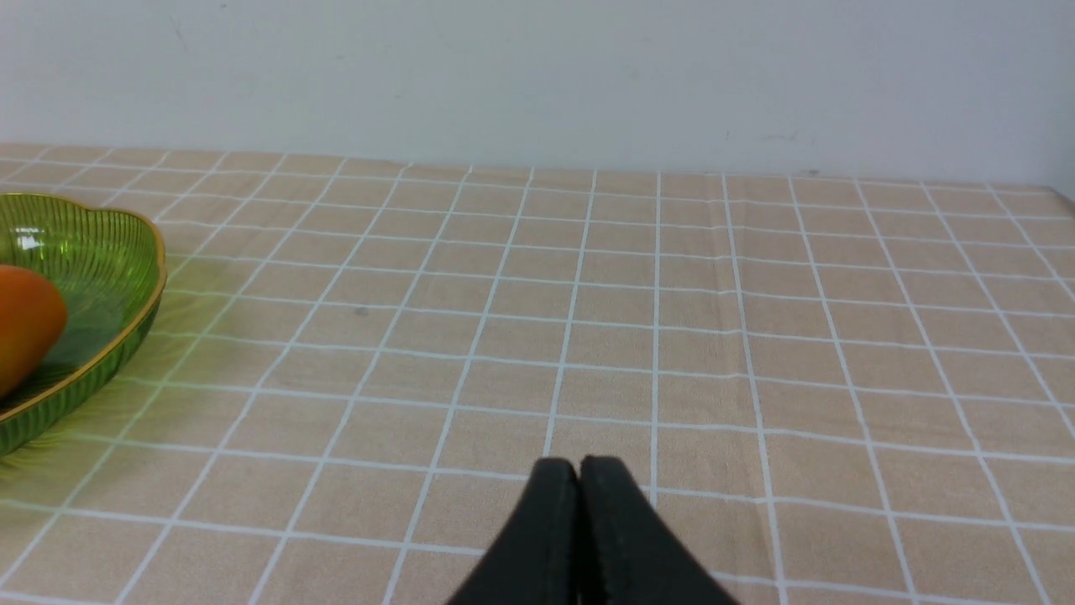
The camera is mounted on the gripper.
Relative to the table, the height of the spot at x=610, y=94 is 6 centimetres.
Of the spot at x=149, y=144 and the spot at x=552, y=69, the spot at x=552, y=69 is higher.
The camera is 24 centimetres above the table.
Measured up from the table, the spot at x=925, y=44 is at 10 centimetres.
